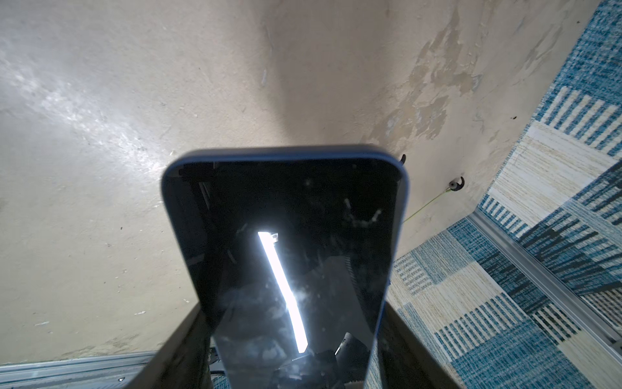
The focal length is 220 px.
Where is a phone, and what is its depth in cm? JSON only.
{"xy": [286, 220], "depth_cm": 6.8}
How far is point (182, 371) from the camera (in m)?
0.07
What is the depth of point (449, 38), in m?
0.18
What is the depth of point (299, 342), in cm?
9.7
